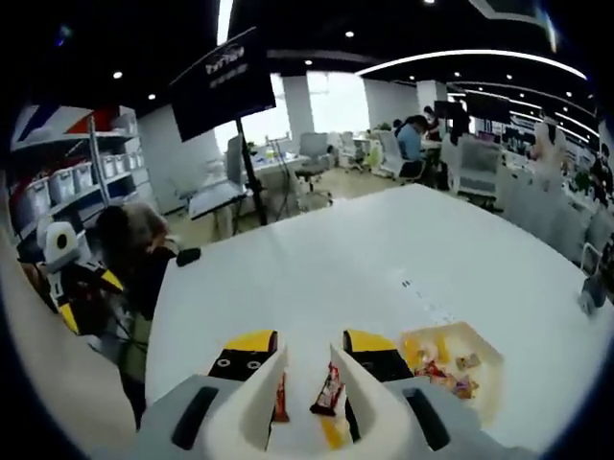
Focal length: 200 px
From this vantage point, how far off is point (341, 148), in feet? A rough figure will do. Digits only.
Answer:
14
